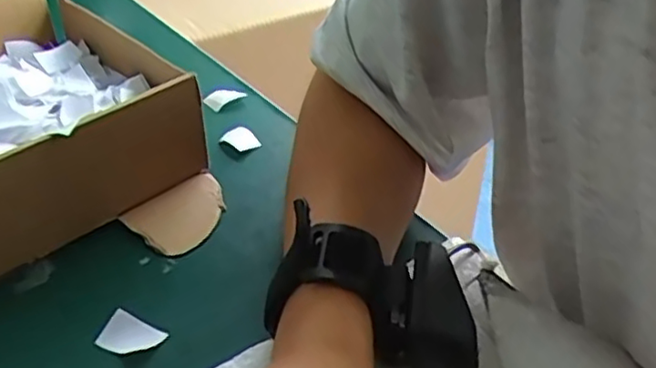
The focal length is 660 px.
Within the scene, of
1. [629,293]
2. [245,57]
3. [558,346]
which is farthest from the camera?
[245,57]

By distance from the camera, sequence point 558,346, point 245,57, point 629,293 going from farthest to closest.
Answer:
point 245,57, point 558,346, point 629,293

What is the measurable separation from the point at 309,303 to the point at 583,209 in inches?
4.87

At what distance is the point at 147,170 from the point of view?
43.0 cm

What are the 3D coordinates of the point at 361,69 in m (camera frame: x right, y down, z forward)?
(0.018, -0.062, 0.358)

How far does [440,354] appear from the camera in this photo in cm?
27.5

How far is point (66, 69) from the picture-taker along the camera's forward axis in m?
0.453

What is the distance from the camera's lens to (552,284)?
342 millimetres

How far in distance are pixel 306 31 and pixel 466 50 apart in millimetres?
579

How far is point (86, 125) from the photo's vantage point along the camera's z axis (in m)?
0.349

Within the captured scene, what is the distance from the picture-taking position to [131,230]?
0.388m

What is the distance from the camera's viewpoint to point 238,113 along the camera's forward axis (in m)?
0.498

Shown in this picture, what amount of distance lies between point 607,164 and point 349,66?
15.2cm

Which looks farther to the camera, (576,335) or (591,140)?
(576,335)

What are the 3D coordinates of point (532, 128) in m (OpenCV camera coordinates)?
(0.091, -0.024, 0.292)

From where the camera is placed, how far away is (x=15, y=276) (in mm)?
358

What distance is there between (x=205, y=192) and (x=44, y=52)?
0.575ft

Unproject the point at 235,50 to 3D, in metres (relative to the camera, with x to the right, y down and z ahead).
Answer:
(-0.107, -0.155, 0.763)

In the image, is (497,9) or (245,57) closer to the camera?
(497,9)

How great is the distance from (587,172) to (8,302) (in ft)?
0.977

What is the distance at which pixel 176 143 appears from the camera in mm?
433

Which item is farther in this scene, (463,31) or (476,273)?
(476,273)

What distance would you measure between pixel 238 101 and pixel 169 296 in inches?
7.94
